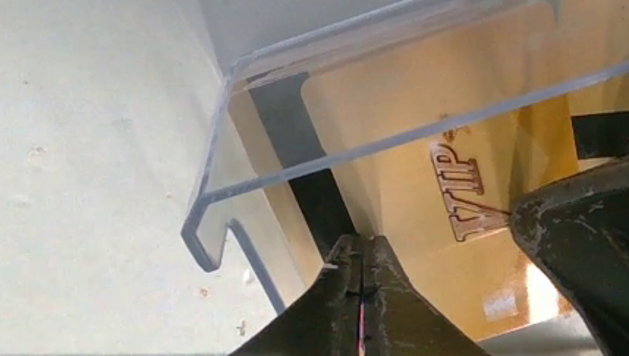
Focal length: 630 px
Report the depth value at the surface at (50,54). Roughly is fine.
145 millimeters
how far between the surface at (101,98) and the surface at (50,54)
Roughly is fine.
14 millimeters
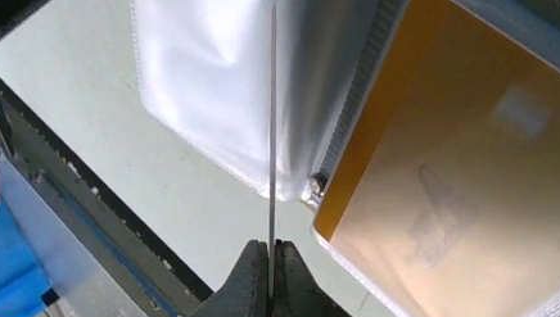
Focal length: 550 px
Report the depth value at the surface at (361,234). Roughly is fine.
145 millimeters
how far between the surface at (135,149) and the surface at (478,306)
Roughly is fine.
190 millimeters
